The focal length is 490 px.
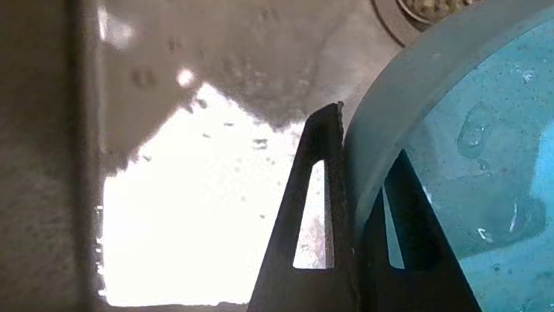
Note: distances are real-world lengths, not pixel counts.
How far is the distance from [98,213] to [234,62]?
0.13 metres

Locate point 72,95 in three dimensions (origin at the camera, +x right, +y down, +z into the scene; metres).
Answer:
(-0.122, -0.036, 0.293)

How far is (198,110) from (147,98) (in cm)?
3.3

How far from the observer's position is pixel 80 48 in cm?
29.6

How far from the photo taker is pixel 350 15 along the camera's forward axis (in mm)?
312

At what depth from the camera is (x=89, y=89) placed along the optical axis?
30.1 centimetres

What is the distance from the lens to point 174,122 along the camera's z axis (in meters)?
0.31

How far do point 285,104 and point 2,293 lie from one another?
0.18m

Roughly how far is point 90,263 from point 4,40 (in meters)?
0.15

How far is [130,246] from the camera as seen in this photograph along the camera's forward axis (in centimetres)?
31.8

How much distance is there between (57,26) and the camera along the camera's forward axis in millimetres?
275

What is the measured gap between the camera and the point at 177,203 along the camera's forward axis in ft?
1.04

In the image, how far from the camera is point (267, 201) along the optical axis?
324 millimetres

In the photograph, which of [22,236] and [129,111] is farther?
[129,111]

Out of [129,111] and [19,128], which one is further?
[129,111]

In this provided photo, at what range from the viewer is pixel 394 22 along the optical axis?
0.32 meters

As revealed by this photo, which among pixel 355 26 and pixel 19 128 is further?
pixel 355 26

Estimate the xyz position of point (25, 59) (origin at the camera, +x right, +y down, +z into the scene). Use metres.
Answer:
(-0.123, -0.048, 0.241)

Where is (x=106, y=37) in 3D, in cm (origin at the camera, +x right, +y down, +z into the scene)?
(-10.4, -7.3, 30.0)

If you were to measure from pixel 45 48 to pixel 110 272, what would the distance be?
145 millimetres

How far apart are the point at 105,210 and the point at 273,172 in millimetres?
109
